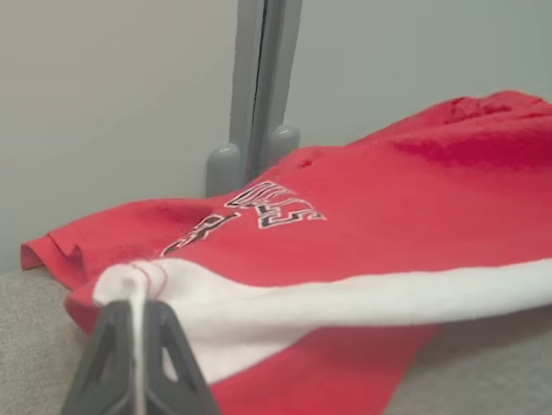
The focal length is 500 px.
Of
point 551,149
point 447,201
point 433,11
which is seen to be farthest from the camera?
point 433,11

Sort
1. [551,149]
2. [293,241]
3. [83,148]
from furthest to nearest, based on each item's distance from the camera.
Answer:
[83,148], [551,149], [293,241]

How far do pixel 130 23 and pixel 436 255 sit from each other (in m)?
0.33

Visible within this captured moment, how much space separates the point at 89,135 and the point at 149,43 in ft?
0.30

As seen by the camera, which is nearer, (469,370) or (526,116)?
(469,370)

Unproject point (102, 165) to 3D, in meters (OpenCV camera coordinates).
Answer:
(-0.160, -0.042, 0.458)

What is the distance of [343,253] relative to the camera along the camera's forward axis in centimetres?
17.2

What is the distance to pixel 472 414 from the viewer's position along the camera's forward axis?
16.1 cm

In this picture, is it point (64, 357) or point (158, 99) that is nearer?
point (64, 357)

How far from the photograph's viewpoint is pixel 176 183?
523 mm

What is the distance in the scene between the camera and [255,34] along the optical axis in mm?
498

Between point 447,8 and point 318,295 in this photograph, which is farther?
point 447,8

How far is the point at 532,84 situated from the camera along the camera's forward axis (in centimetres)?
76.1

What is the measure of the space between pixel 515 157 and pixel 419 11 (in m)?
0.40

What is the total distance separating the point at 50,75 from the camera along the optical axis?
15.32 inches

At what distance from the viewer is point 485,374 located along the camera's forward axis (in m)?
0.18

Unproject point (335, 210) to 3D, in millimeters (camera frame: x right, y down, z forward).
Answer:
(20, 1, 193)

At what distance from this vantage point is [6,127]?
0.39 metres

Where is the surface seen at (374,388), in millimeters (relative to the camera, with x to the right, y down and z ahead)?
(30, 55, 160)

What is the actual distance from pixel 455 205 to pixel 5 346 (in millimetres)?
176

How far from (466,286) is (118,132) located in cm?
36.4

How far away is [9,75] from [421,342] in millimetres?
348

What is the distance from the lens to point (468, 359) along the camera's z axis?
0.18 m
